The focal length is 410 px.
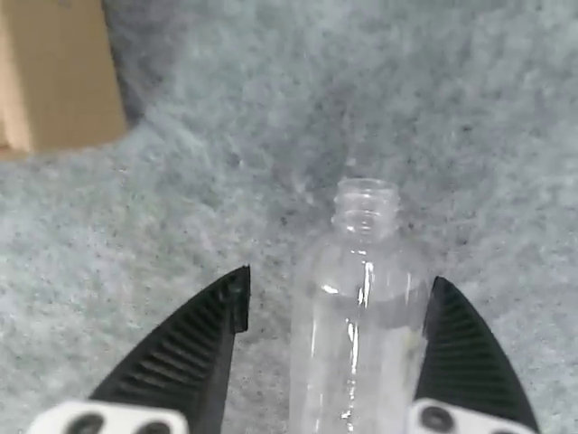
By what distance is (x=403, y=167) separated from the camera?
0.464 ft

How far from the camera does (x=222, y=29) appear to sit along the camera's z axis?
12.8 cm

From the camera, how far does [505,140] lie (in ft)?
0.458

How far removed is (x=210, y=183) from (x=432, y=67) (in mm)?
83

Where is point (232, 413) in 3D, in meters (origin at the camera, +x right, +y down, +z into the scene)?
(-0.027, 0.081, 0.169)

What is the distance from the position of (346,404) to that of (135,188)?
4.47 inches

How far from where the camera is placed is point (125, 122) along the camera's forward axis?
0.131m

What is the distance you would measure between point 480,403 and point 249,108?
104 mm

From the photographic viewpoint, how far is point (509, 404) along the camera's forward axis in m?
0.079

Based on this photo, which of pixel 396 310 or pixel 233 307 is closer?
pixel 233 307

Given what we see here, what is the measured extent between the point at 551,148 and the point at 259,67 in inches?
4.05

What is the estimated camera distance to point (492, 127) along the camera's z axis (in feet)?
0.454

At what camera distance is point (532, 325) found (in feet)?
0.526

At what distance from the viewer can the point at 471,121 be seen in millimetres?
138

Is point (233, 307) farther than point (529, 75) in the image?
No

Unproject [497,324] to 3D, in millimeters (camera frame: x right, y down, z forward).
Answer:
(78, 42, 160)

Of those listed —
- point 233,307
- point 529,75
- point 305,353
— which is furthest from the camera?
point 305,353

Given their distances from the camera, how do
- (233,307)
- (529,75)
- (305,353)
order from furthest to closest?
(305,353), (529,75), (233,307)

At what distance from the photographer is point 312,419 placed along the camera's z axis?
0.547ft

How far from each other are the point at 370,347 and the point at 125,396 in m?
0.095

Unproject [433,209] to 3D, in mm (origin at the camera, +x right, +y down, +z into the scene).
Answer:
(49, -3, 146)

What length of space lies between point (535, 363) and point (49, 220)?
19.4 centimetres
